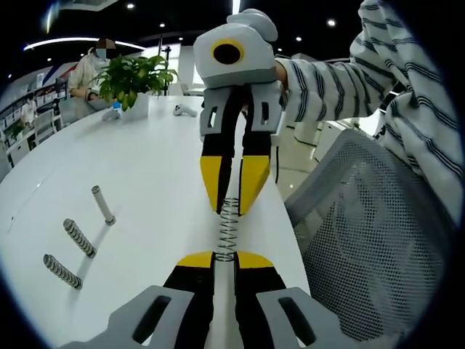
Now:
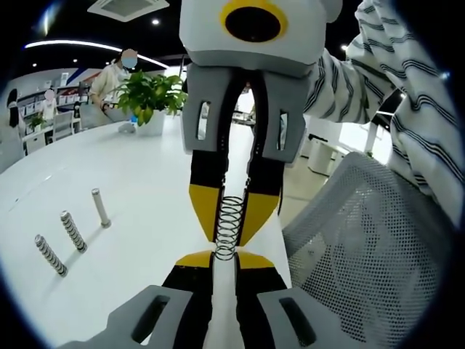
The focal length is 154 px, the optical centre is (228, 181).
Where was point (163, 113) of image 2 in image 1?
[148, 94]
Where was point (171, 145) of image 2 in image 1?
[159, 125]
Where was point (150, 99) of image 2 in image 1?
[133, 82]
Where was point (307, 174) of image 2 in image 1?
[294, 143]
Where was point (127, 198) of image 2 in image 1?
[126, 188]
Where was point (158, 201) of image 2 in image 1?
[158, 186]
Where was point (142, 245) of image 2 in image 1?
[154, 236]
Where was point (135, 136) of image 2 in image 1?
[121, 122]
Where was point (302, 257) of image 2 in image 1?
[306, 226]
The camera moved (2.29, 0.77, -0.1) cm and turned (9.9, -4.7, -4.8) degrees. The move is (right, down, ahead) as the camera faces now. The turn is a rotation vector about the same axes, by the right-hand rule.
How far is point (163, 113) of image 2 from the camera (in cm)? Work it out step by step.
Match in image 1: (148, 94)
Lens distortion: too large to triangulate
Depth ≈ 64.4 cm
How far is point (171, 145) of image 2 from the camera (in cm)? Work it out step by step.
Match in image 1: (159, 125)
Lens distortion: too large to triangulate
Depth ≈ 56.0 cm
